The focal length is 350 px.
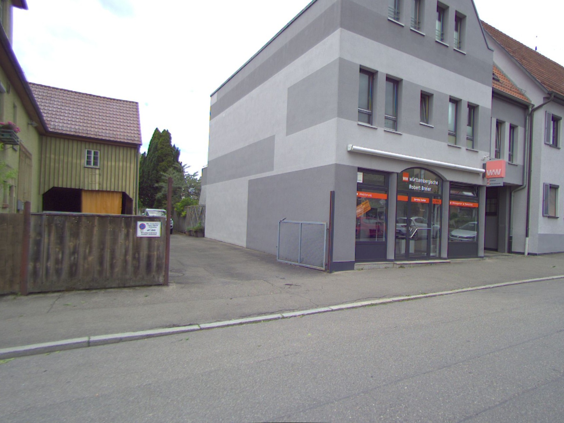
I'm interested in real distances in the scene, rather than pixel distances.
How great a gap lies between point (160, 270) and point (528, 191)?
16.0 meters

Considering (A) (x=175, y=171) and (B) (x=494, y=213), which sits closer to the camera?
(B) (x=494, y=213)

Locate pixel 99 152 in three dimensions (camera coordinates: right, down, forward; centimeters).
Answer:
(-1113, -347, 2157)

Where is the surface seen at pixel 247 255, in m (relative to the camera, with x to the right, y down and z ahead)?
(-1.19, 1.44, 12.02)

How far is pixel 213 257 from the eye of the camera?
37.0 feet

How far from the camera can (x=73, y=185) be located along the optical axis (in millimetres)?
22641

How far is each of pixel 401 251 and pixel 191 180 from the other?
17.3 m

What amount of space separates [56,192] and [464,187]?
97.2 ft

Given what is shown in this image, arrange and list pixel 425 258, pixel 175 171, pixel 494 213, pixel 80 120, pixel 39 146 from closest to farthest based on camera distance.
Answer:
pixel 425 258 < pixel 494 213 < pixel 39 146 < pixel 80 120 < pixel 175 171

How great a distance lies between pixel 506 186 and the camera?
1609cm

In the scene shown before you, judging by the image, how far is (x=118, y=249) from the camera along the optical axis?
6986 mm

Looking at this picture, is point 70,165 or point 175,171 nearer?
point 70,165

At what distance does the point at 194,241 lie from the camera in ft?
51.9

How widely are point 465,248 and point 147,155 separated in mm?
25961

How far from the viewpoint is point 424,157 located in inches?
441

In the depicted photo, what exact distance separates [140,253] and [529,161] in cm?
1655

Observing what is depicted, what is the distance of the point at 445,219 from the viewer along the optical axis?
12.2 m

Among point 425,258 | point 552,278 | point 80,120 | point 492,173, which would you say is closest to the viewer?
point 552,278

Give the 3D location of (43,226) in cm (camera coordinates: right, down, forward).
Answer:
(-430, 27, 637)

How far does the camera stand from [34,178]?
19291 mm

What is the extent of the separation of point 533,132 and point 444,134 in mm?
6462

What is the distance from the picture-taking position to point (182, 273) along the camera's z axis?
8.63 metres
